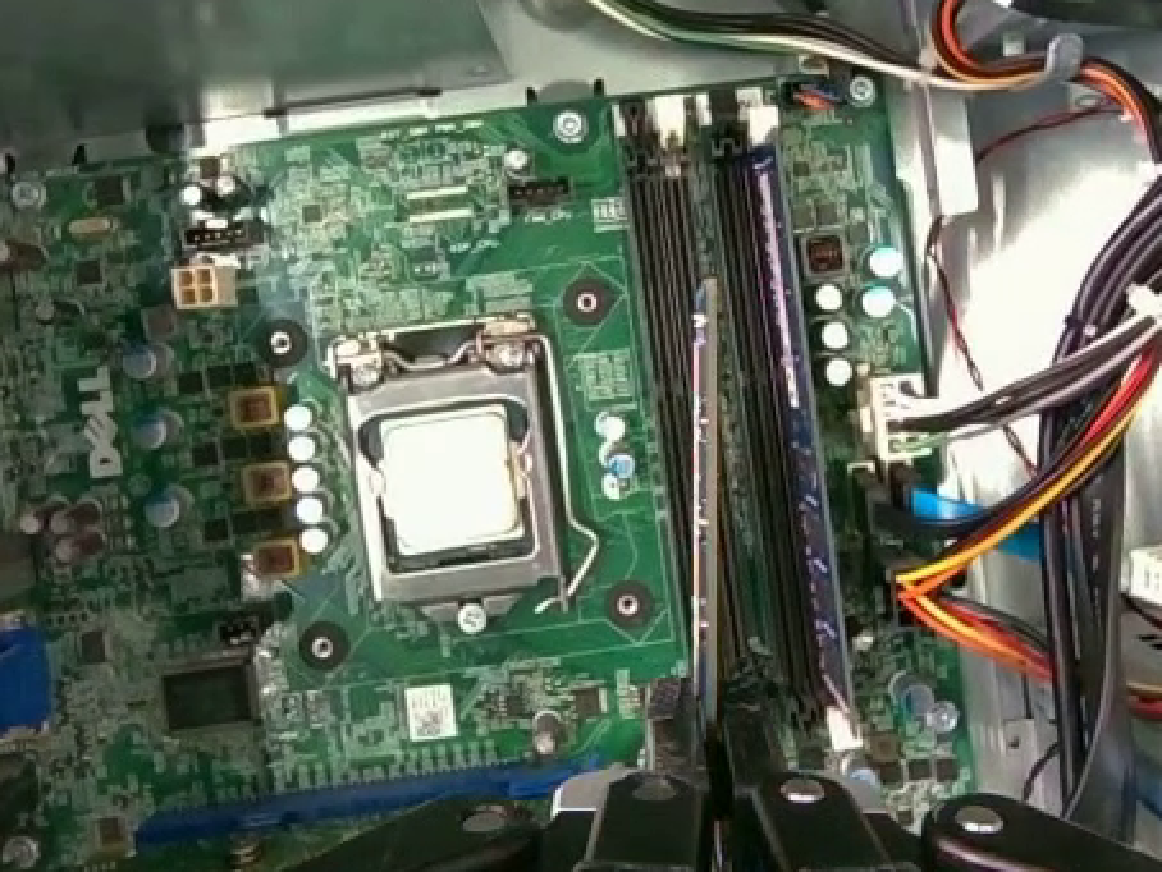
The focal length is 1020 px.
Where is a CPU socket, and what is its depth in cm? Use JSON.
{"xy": [454, 405], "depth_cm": 24.3}
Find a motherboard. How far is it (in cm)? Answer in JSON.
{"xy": [310, 489], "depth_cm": 24.1}
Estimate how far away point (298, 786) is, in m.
0.25
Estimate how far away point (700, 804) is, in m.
0.10
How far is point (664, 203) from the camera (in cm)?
24.5
